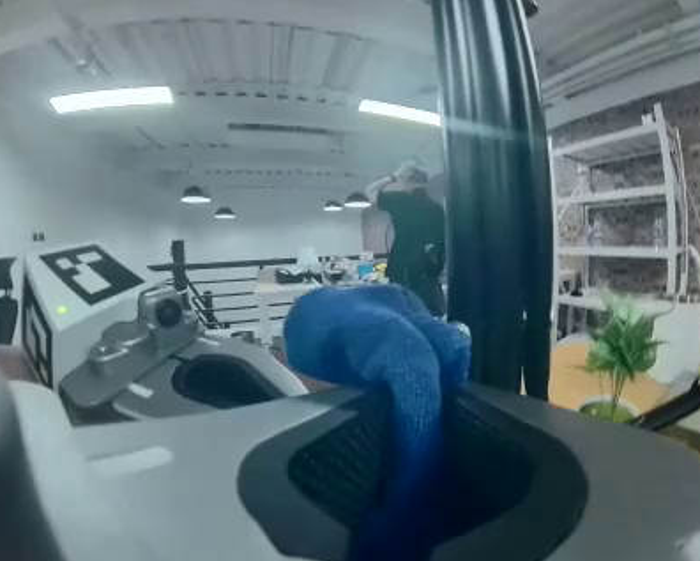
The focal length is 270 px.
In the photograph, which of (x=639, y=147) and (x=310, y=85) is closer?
(x=639, y=147)

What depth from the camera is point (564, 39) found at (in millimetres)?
1311

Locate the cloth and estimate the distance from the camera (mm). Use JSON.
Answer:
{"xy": [414, 402], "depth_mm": 90}

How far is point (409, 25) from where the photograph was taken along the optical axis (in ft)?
4.61

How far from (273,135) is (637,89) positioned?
4.29 metres

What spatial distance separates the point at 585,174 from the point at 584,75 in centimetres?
96.6

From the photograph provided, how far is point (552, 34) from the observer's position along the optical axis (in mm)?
1307

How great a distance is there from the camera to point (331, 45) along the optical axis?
1.98 metres

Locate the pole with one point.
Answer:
(486, 154)

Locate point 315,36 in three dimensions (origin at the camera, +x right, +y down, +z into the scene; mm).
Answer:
(-437, -2110, 1858)

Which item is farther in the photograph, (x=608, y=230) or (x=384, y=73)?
(x=384, y=73)

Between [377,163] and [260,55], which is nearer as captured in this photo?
[260,55]

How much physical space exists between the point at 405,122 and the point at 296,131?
5.080 feet

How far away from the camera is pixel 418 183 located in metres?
1.70

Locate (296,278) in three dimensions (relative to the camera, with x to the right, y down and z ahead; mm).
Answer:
(-560, -15, 2845)

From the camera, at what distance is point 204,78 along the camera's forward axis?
2.44m

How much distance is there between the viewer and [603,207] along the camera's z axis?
5.610 ft

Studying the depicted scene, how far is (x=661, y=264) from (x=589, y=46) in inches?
86.29

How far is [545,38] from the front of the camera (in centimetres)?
138.2
